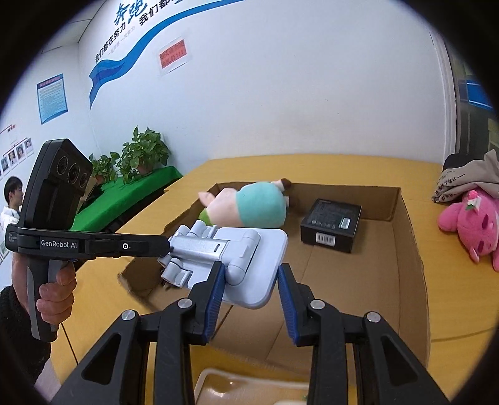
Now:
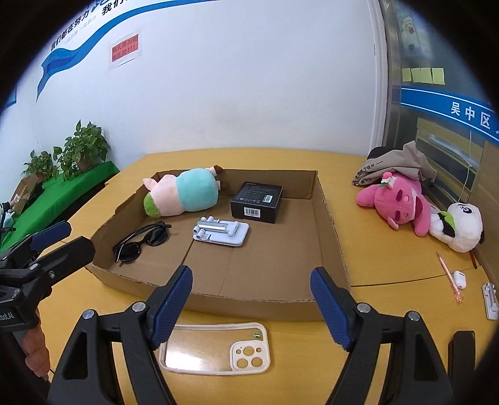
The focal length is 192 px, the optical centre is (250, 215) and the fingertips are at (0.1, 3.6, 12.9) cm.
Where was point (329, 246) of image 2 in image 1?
[411, 288]
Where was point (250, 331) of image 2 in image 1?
[299, 392]
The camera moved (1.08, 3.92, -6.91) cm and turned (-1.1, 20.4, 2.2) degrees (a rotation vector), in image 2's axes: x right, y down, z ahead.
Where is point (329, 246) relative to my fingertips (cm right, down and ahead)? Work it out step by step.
In image 1: (411, 288)
Lens distortion: too large to triangulate
Depth by eye: about 29.4 cm
Right of the camera: about 12.9 cm
Down from the camera: about 5.2 cm
Offset = (right, down, depth) - fingertips = (12.9, 5.2, 29.4) - (0.1, 3.6, 12.9) = (12.8, 1.6, 16.5) cm
Is that point where the fingertips would close? no
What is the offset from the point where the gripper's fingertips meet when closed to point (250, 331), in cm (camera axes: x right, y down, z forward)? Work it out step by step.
In image 1: (299, 392)
Lens distortion: too large to triangulate
Depth by eye: about 23.2 cm
Right of the camera: about -0.1 cm
Down from the camera: about 16.2 cm
Offset = (right, down, depth) - fingertips = (-0.1, 16.2, 23.2) - (0.1, 3.6, 12.9) = (-0.2, 12.6, 10.3) cm
Is that point where the fingertips would close? no
